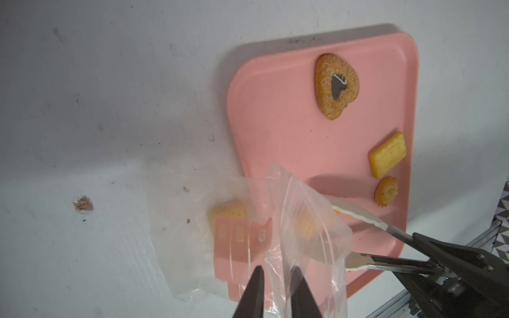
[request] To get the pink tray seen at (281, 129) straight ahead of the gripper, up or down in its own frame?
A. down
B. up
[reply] B
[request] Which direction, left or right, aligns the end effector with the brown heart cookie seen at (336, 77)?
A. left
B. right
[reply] B
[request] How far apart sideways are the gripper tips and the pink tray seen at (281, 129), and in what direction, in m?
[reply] right: 0.014 metres
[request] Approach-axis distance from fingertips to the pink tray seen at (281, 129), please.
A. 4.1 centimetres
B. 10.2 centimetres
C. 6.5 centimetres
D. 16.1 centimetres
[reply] B
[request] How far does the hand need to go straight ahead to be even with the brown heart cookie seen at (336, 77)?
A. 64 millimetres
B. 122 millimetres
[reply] B
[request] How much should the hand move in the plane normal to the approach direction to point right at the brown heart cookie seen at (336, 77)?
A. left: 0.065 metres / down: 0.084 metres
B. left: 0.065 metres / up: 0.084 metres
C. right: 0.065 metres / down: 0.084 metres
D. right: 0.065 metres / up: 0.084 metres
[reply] D
